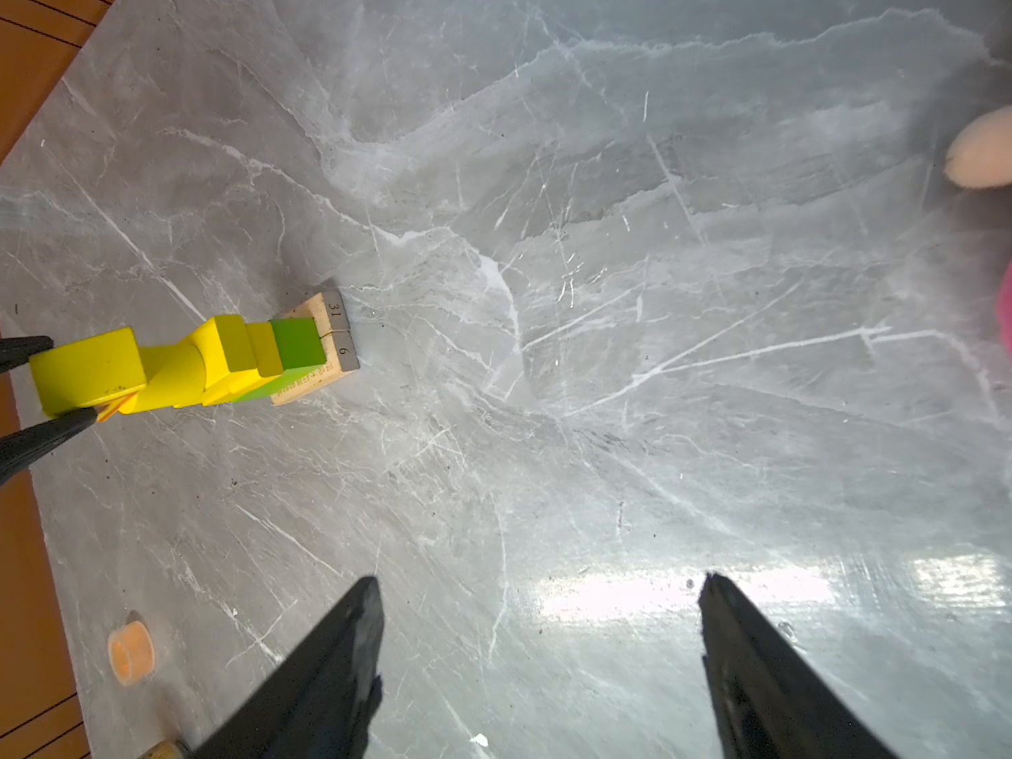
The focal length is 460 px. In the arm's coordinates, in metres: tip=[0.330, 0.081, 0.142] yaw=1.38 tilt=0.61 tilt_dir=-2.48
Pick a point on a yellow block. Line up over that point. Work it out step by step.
Yellow block: at (85, 373)
Going straight down, the gripper lands at: (671, 437)
Error right in the picture ≈ -0.227 m
Error up in the picture ≈ 0.030 m
Picture right, in the arm's axes = (cos(yaw), sin(yaw)) = (cos(1.38), sin(1.38)) = (0.190, 0.982)
Picture up, in the arm's axes = (-sin(yaw), cos(yaw)) = (-0.982, 0.190)
Move = error right × picture right + error up × picture up = -0.227 × (0.190, 0.982) + 0.030 × (-0.982, 0.190) = (-0.073, -0.217) m
Target = tip + move = (0.330, 0.081) + (-0.073, -0.217) = (0.257, -0.136) m
Length of the move = √((-0.073)² + (-0.217)²) = 0.229 m
Lined up already (within 0.02 m)? 0.229 ≥ 0.02, so no
